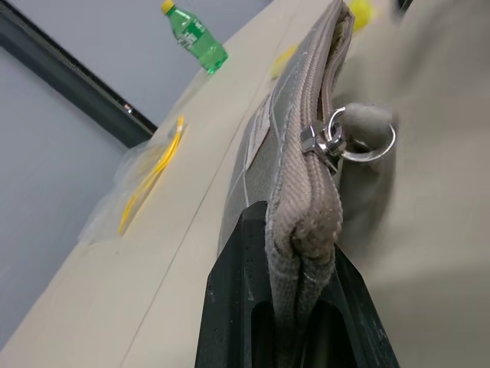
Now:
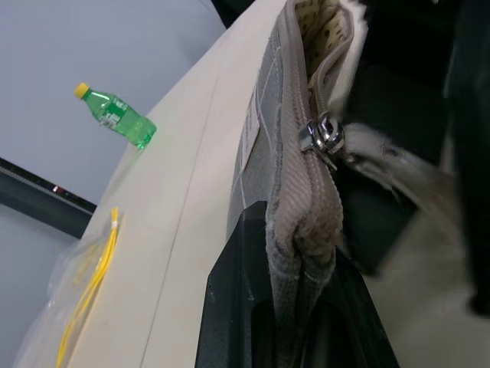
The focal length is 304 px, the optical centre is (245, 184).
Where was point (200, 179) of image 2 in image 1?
[267, 87]
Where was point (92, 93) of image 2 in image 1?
[175, 10]
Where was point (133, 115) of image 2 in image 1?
[209, 39]
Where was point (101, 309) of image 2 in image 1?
[161, 187]
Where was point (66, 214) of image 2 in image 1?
[132, 127]
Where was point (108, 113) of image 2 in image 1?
[187, 32]
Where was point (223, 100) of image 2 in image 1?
[300, 25]
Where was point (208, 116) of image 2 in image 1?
[283, 40]
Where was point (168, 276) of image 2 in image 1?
[226, 157]
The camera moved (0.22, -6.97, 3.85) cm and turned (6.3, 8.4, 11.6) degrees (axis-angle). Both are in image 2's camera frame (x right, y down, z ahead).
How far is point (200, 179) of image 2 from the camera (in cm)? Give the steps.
Same point in image 1: (267, 87)
Lens distortion: small
With the camera's turn undone = (267, 87) rotated by (-6.3, -8.4, -11.6) degrees = (206, 124)
Disparity in y = 124 - 179 = -55 px
Pixels from centre = 124 - 184 = -60 px
Depth = (focal length * move down - pixels from centre * move ahead) / disparity = (304 * (-6.97) - (-60) * 3.85) / (-55) = (-2118.88 - (-231)) / (-55) = -1887.88 / (-55) = 34.3 cm
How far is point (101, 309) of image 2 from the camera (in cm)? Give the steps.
Same point in image 1: (161, 187)
Lens distortion: small
With the camera's turn undone = (161, 187) rotated by (-6.3, -8.4, -11.6) degrees = (116, 244)
Disparity in y = 244 - 309 = -65 px
Pixels from centre = 244 - 184 = 60 px
Depth = (focal length * move down - pixels from centre * move ahead) / disparity = (304 * (-6.97) - 60 * 3.85) / (-65) = (-2118.88 - 231) / (-65) = -2349.88 / (-65) = 36.2 cm
